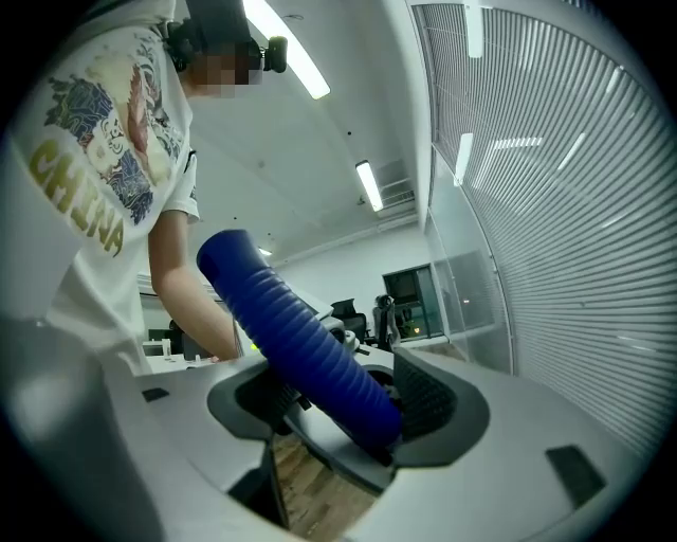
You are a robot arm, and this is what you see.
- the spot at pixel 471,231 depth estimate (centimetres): 119.7
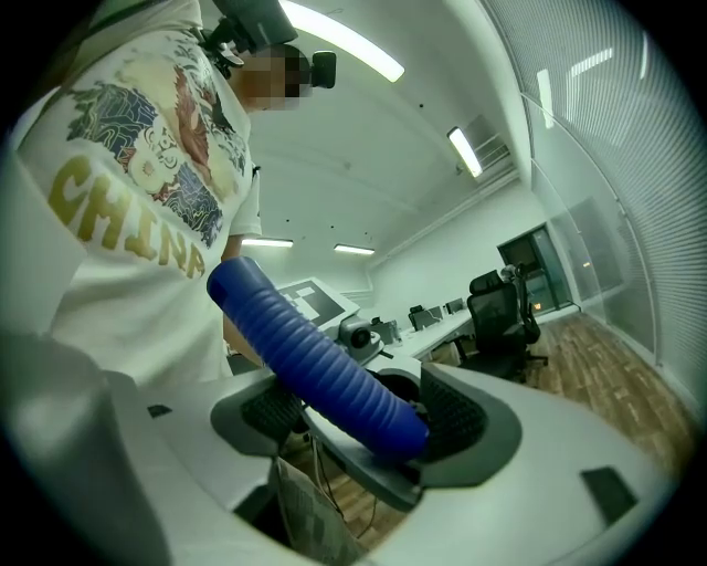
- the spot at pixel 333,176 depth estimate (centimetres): 279.9
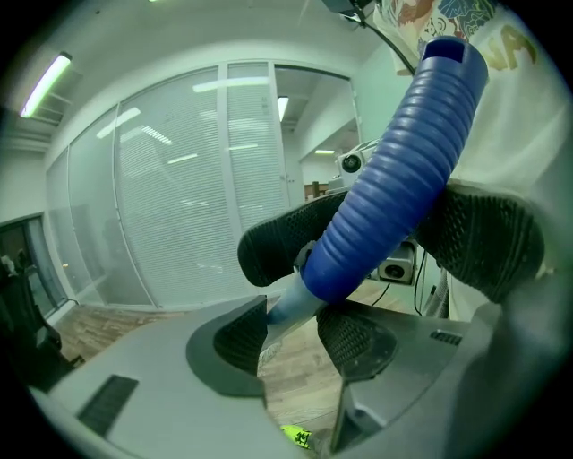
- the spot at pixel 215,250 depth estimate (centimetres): 116.5
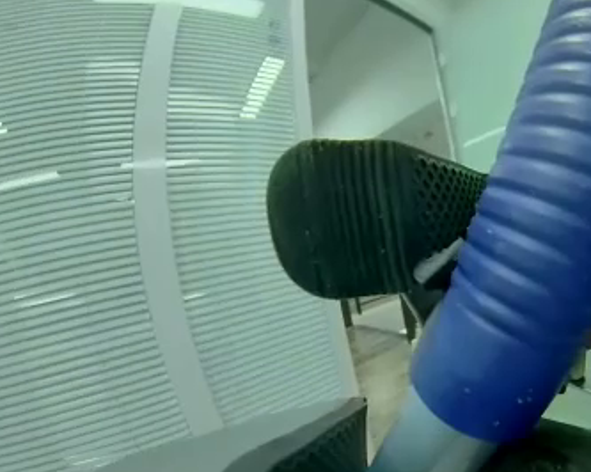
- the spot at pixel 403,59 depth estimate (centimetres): 214.4
